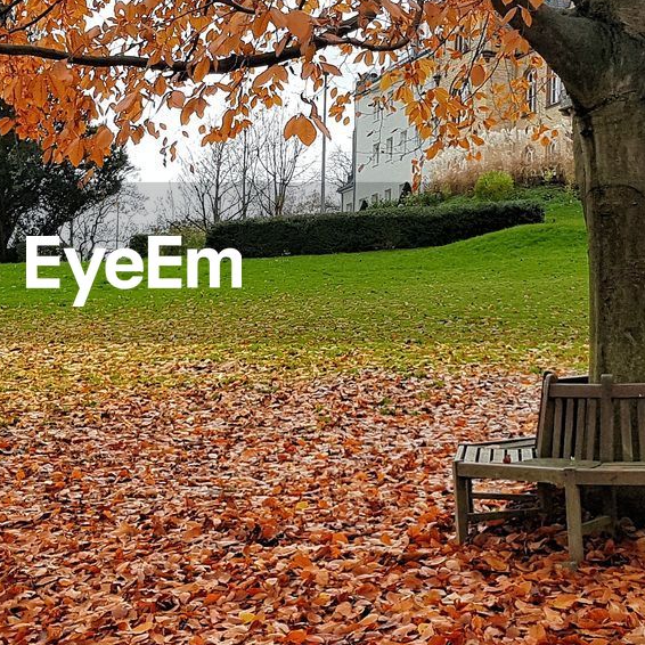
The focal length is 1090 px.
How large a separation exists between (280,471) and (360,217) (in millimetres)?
24295

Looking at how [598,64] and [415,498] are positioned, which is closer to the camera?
[598,64]

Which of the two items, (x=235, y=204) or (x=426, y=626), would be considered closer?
(x=426, y=626)

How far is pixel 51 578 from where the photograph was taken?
6040mm

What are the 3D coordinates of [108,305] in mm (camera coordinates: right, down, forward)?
(-4525, -348, 22825)

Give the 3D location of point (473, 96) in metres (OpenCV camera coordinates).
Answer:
(1.04, -1.58, 7.74)

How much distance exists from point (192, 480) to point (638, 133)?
4.10 metres

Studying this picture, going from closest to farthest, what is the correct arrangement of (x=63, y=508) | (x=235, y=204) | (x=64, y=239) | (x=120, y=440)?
(x=63, y=508) < (x=120, y=440) < (x=64, y=239) < (x=235, y=204)

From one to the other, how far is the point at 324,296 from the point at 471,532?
16.6 m

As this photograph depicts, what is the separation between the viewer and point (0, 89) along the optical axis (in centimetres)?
710

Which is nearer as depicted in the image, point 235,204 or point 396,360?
point 396,360

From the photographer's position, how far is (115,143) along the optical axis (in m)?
4.31

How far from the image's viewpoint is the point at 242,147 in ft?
167

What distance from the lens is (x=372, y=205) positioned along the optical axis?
37.3 meters

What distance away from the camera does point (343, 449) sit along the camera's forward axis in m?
8.97

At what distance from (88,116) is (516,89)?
3.83 m

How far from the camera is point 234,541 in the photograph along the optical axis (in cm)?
654

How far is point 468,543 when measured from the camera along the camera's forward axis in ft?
20.1

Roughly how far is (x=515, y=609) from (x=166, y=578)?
1.89 metres

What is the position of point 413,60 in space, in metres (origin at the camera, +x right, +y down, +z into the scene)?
(0.53, -1.55, 6.53)

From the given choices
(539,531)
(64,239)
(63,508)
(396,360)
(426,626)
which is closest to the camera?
(426,626)

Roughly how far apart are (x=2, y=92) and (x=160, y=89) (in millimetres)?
2582

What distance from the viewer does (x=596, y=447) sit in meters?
5.80
